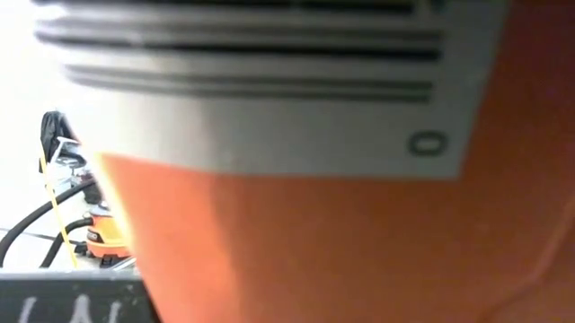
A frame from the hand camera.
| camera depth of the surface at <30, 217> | 1.96 metres. |
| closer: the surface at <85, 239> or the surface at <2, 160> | The surface at <85, 239>. |
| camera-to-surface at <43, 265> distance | 2.07 metres. |
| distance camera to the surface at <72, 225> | 2.19 metres. |
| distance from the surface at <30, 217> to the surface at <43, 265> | 0.38 metres. |
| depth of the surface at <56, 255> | 2.17 metres. |
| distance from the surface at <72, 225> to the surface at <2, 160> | 2.89 metres. |
